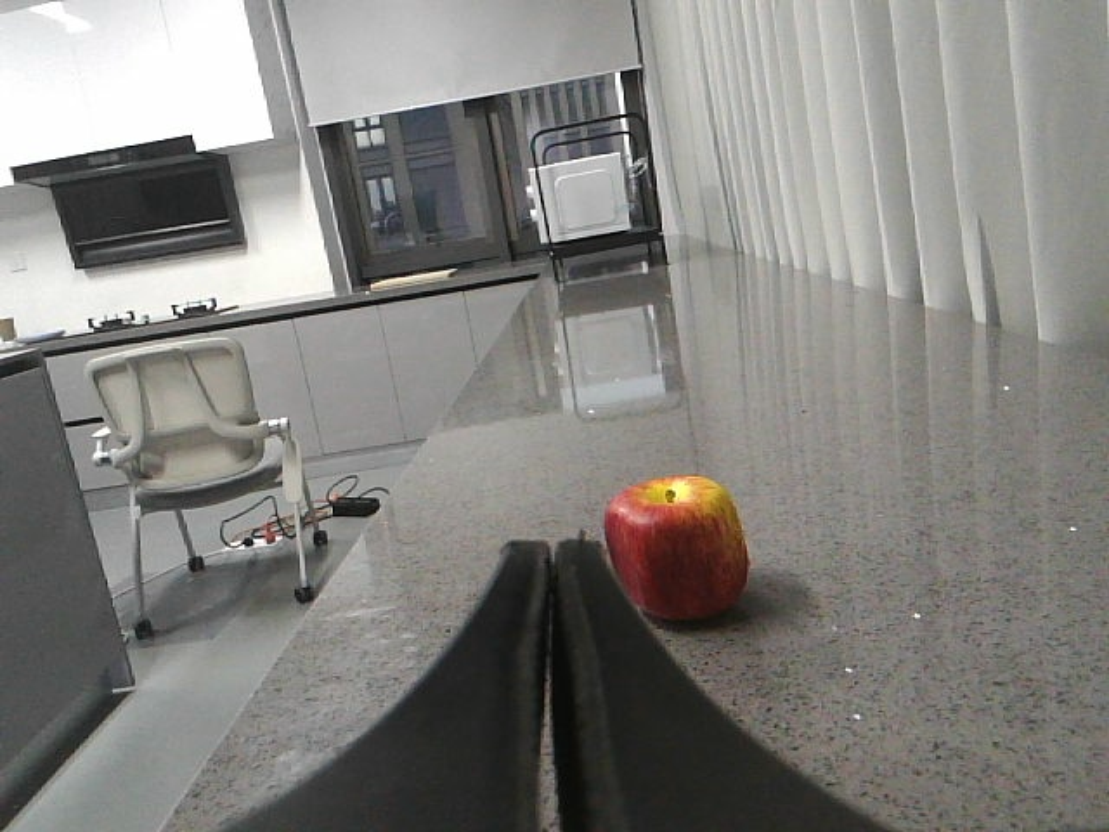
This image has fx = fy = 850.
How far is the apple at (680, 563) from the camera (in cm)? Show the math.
True size ≈ 7.3 cm
Edges: (661, 477), (693, 619)
Size in the image = sqrt((693 - 661)^2 + (619 - 477)^2) = 146 px
Depth = focal length * true size / size in the image = 850 * 7.3 / 146 = 42.5 cm
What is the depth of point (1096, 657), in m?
0.343
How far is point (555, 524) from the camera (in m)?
0.600
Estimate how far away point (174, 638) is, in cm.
258.5
